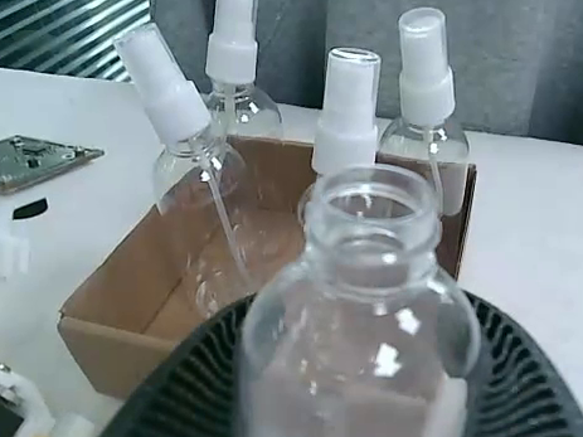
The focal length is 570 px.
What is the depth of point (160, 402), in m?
0.09
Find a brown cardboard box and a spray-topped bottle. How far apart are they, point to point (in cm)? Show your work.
Brown cardboard box: at (106, 343), depth ≈ 24.2 cm
Spray-topped bottle: at (203, 192), depth ≈ 24.1 cm
Gap in the image plane ≈ 7.6 cm
Depth gap = 24.2 − 24.1 = 0.1 cm
Straight-line distance = √(gap in the image plane² + depth gap²) = √(7.6² + 0.1²) = 7.6 cm
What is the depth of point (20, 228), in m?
0.39
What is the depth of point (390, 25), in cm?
40.2
